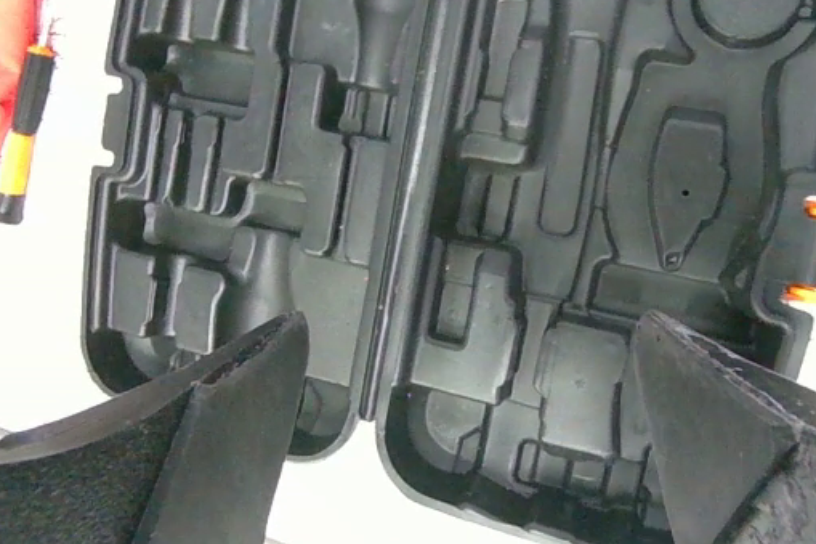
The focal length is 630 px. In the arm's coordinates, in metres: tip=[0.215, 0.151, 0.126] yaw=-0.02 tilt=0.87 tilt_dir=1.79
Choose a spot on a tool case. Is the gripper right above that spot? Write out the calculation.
Tool case: pixel (515, 130)
Where the gripper would land: (543, 283)
Error right in the image ≈ -0.009 m
Error up in the image ≈ 0.059 m
Image right, in the arm's axes = (cos(yaw), sin(yaw)) = (cos(-0.02), sin(-0.02)) = (1.000, -0.020)
Image up, in the arm's axes = (-sin(yaw), cos(yaw)) = (0.020, 1.000)
Move = error right × image right + error up × image up = -0.009 × (1.000, -0.020) + 0.059 × (0.020, 1.000) = (-0.008, 0.059) m
Goal = tip + move = (0.215, 0.151) + (-0.008, 0.059) = (0.207, 0.210) m
Distance to move = √((-0.008)² + 0.059²) = 0.060 m
Lined up (within 0.02 m)? 0.060 ≥ 0.02, so no
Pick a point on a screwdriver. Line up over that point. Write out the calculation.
Screwdriver: pixel (34, 87)
Where the gripper would land: (543, 283)
Error right in the image ≈ -0.262 m
Error up in the image ≈ 0.094 m
Image right, in the arm's axes = (cos(yaw), sin(yaw)) = (cos(-0.02), sin(-0.02)) = (1.000, -0.020)
Image up, in the arm's axes = (-sin(yaw), cos(yaw)) = (0.020, 1.000)
Move = error right × image right + error up × image up = -0.262 × (1.000, -0.020) + 0.094 × (0.020, 1.000) = (-0.260, 0.099) m
Goal = tip + move = (0.215, 0.151) + (-0.260, 0.099) = (-0.045, 0.250) m
Distance to move = √((-0.260)² + 0.099²) = 0.278 m
Lined up already (within 0.02 m)? 0.278 ≥ 0.02, so no
